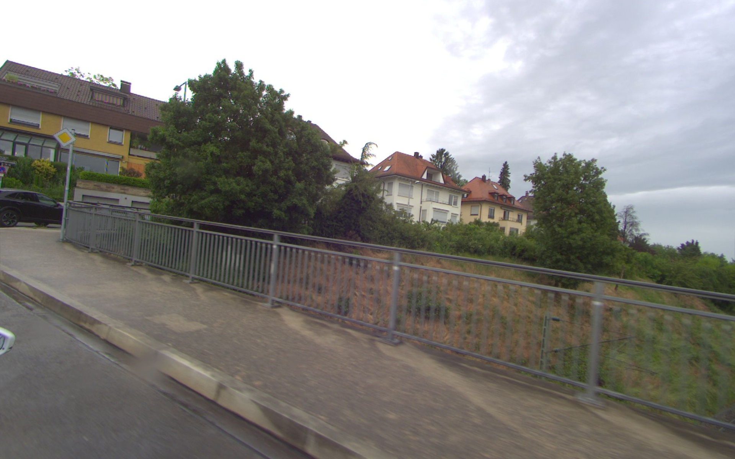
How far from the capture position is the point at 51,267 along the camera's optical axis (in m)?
7.46

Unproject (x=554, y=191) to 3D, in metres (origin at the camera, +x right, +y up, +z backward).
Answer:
(15.69, 3.91, -32.00)

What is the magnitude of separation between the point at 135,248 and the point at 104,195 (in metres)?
25.8

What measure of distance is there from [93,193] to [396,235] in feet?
76.4

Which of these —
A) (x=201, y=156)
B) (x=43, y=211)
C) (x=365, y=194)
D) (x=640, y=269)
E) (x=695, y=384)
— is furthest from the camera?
(x=640, y=269)

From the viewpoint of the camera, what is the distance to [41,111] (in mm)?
31342

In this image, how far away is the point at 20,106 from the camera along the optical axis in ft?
100

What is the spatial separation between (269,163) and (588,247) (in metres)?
26.4

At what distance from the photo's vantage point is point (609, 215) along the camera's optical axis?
30836 millimetres

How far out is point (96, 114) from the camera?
3338 centimetres

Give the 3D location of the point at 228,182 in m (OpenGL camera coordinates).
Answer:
(-6.00, 2.36, -16.11)

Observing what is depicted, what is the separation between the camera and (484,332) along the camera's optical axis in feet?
78.8

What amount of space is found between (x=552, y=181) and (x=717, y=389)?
23.5 m

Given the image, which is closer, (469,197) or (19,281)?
(19,281)

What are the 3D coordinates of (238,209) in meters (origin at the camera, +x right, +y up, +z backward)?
(-5.75, 1.27, -16.63)

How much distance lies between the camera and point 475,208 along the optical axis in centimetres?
6990

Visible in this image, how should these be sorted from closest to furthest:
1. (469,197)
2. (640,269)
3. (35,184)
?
1. (35,184)
2. (640,269)
3. (469,197)

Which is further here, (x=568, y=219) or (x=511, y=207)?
(x=511, y=207)

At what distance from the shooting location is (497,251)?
36015mm

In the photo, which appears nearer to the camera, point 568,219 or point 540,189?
point 568,219

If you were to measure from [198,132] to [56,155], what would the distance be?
78.3 ft

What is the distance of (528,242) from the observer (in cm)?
3658

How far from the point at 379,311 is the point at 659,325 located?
35.4 meters
